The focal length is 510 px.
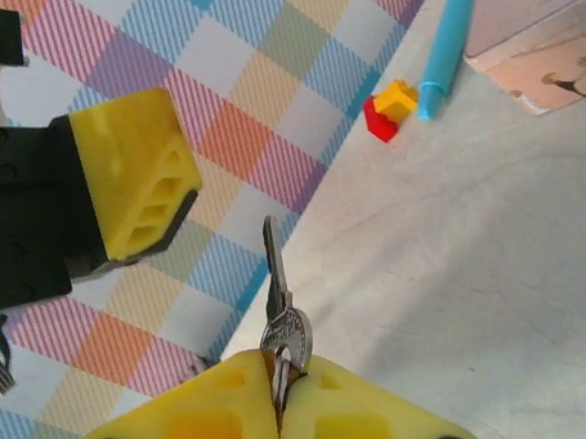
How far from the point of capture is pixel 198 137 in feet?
2.350

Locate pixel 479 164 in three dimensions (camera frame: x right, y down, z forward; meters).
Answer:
(0.170, -0.051, 0.466)

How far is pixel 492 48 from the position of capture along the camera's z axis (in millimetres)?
384

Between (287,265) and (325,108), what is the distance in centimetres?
26.4

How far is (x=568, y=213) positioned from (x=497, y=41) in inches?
5.38

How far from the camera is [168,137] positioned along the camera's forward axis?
0.145m

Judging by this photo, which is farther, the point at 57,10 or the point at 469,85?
the point at 57,10

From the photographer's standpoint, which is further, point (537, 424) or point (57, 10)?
point (57, 10)

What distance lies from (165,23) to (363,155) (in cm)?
32.4

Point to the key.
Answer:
(274,282)

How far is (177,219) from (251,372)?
102 millimetres

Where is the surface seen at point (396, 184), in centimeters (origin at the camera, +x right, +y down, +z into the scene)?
(11.2, -3.9, 56.0)

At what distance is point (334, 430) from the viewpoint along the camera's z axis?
0.239 ft

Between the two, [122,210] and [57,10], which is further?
[57,10]

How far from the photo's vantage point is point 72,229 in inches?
7.29

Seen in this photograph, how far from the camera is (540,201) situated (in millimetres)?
391

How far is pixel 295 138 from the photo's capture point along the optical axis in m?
0.773

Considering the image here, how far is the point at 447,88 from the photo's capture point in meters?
0.549
